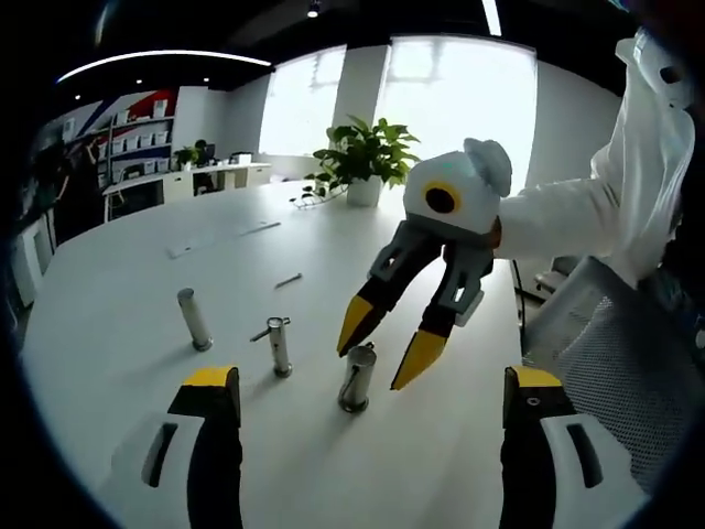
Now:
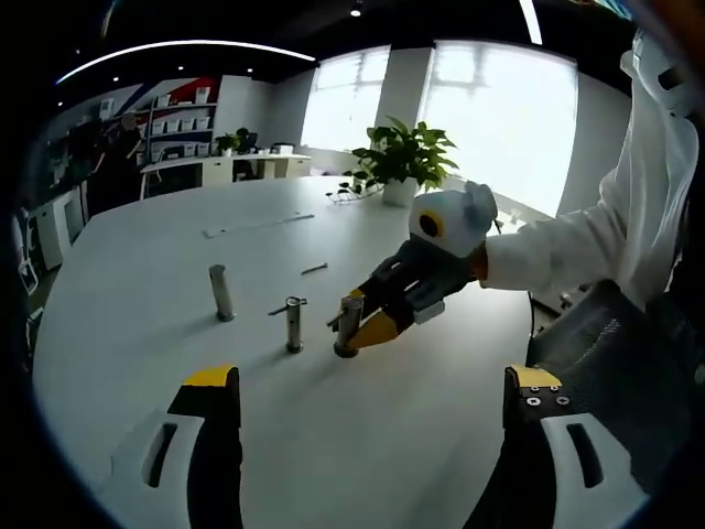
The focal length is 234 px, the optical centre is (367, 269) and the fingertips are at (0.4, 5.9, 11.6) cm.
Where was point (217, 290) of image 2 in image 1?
[189, 317]
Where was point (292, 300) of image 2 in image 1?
[274, 321]
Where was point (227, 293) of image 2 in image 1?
[201, 318]
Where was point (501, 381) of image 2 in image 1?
[501, 380]
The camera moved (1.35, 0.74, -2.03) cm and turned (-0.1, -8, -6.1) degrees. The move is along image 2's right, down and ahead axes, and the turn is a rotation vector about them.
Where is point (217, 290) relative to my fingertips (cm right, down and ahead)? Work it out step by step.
In image 1: (189, 317)
Lens distortion: too large to triangulate
Depth by eye ≈ 21.4 cm
Right of the camera ≈ -16.1 cm
Down from the camera ≈ 2.2 cm
From the fingertips = (right, down, depth) - fingertips = (-16.1, 2.2, 21.4) - (0.4, 5.9, 11.6) = (-16.5, -3.7, 9.8) cm
Between the fingers? no
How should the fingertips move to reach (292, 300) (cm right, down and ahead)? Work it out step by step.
In image 1: (274, 321)
Lens distortion: too large to triangulate
Depth by eye ≈ 20.0 cm
Right of the camera ≈ -6.6 cm
Down from the camera ≈ 2.7 cm
From the fingertips = (right, down, depth) - fingertips = (-6.6, 2.7, 20.0) - (0.4, 5.9, 11.6) = (-7.0, -3.2, 8.4) cm
Between the fingers? no
